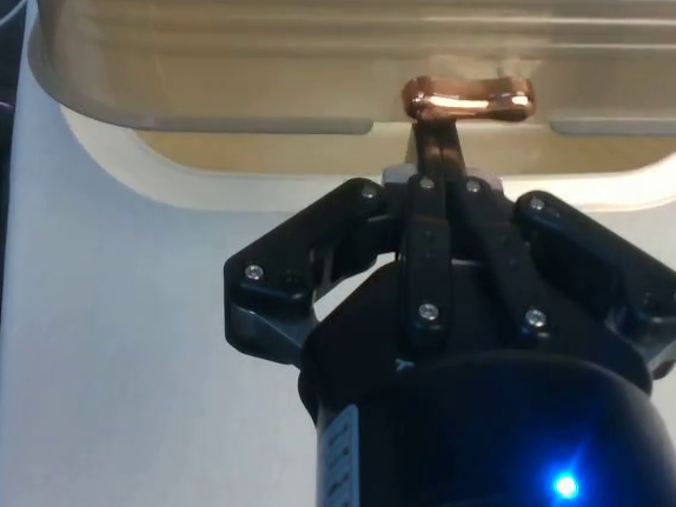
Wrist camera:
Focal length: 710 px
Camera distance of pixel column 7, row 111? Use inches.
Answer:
49.5 inches
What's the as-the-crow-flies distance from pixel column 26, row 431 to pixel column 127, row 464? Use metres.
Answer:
0.081 metres
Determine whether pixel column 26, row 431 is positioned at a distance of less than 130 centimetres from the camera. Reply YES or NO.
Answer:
YES
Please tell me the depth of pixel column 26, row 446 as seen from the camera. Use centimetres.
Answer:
55.4 centimetres
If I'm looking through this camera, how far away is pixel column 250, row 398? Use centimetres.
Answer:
54.6 centimetres
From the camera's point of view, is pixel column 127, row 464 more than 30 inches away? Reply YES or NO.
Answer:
NO
